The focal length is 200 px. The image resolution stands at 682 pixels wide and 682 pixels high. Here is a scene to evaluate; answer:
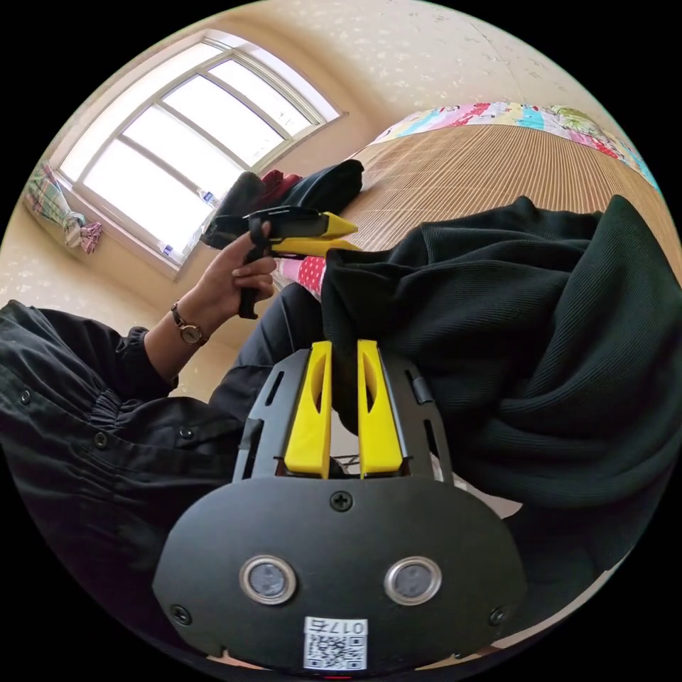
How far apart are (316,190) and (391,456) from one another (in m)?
0.823

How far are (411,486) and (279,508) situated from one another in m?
0.037

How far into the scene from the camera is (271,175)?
648mm

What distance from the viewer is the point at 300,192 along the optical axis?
0.646m

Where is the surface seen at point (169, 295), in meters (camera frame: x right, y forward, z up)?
(-1.608, 1.383, 0.493)

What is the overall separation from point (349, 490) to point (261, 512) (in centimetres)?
2.5

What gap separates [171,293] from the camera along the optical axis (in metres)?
1.387

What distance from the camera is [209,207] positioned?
1.224 meters

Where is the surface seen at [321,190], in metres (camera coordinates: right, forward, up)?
(-0.081, 0.597, 0.582)

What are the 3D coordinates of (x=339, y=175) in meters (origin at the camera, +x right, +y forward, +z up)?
(-0.015, 0.577, 0.648)

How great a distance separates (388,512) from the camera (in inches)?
1.62

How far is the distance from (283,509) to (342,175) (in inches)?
34.63

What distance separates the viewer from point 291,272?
2.120 feet

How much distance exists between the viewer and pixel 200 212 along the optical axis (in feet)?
3.974

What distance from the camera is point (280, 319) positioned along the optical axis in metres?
0.559

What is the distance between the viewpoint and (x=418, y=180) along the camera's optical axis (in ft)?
1.493
